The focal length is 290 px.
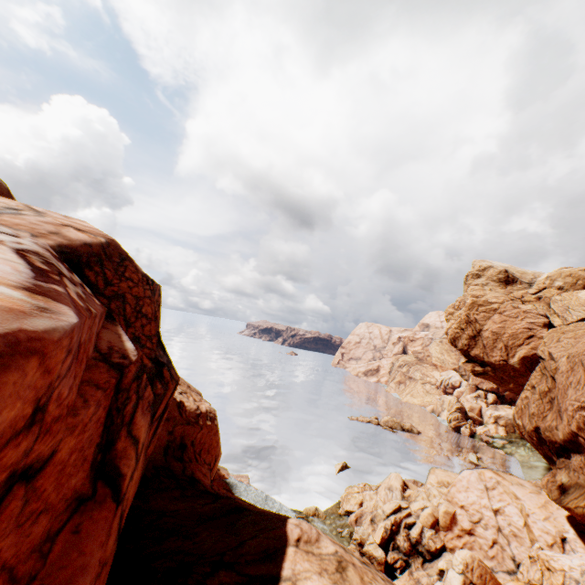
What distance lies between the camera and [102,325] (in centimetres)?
720

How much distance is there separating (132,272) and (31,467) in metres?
6.92

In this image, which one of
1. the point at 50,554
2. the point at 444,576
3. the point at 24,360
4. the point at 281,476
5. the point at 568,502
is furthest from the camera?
the point at 281,476

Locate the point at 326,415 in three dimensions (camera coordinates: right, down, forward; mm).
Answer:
(8503, 30499, 72562)

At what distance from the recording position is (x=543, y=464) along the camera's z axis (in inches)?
2394

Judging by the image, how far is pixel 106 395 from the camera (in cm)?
575

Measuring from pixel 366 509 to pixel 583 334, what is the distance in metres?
27.3

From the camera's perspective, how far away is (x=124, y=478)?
20.7 feet

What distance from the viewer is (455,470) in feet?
176

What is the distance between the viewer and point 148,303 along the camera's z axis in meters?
9.95

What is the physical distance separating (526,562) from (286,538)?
28.3 metres

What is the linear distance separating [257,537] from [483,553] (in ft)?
98.6

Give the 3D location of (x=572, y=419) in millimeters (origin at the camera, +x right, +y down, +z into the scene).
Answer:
(17779, 8034, 18562)

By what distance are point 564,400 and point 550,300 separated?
4043 centimetres

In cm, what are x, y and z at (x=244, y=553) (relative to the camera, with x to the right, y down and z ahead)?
(-125, 679, 761)

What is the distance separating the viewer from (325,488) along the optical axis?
132 feet

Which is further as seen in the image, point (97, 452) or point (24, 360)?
point (97, 452)

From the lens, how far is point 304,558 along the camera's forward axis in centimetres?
770

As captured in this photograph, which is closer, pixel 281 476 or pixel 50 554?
pixel 50 554

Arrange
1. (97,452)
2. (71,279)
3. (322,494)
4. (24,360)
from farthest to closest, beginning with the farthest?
1. (322,494)
2. (71,279)
3. (97,452)
4. (24,360)

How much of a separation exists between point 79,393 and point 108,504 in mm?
2410

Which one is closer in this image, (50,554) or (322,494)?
(50,554)

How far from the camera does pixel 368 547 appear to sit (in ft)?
86.9
